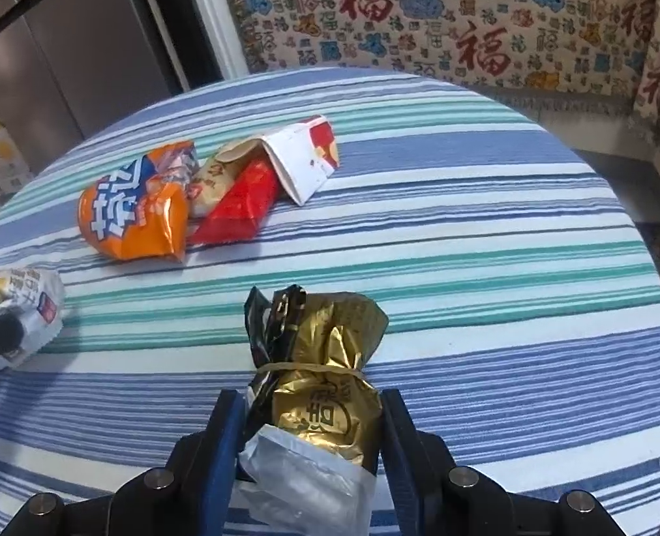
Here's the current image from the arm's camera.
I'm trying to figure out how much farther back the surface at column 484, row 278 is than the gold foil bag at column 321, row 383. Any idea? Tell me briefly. Around 99 millimeters deeper.
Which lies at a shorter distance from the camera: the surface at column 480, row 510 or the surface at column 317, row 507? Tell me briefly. Looks like the surface at column 480, row 510.
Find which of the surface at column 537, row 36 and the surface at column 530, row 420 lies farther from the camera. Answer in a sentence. It's the surface at column 537, row 36.
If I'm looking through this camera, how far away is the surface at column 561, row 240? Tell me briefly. Looks like 215 millimeters.
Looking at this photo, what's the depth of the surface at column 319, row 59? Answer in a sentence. The depth is 852 millimeters.
